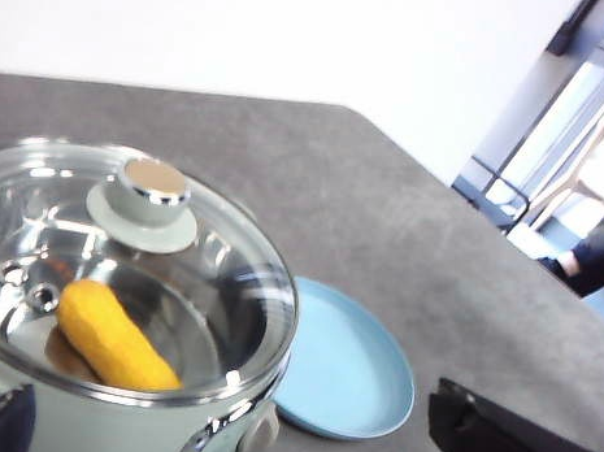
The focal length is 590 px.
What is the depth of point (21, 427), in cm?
12.1
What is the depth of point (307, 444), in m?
0.503
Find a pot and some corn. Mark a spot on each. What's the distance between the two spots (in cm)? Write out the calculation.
Pot: at (37, 214), depth ≈ 41.4 cm
Corn: at (94, 322), depth ≈ 40.1 cm
Difference in the image plane ≈ 8.6 cm
Depth difference = 41.4 - 40.1 = 1.3 cm
Distance = √(difference in the image plane² + depth difference²) = √(8.6² + 1.3²) = 8.7 cm
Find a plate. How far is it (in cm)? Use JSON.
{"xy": [346, 387], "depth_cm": 56.8}
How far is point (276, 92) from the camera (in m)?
1.114
